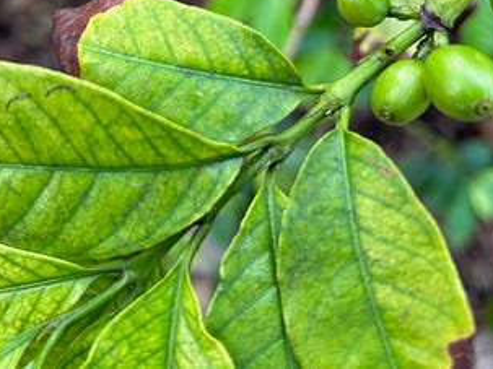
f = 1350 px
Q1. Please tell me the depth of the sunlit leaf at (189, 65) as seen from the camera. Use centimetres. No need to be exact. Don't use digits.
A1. Twenty-four centimetres

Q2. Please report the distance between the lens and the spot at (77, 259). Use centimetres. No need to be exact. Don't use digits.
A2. Twenty-four centimetres

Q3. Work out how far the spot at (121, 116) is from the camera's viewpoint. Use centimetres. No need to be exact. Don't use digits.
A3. Twenty-three centimetres

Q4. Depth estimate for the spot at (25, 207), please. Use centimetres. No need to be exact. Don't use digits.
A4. Twenty-three centimetres

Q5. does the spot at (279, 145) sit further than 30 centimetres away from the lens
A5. No

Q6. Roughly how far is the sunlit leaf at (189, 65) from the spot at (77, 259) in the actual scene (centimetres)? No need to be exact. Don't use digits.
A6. Four centimetres

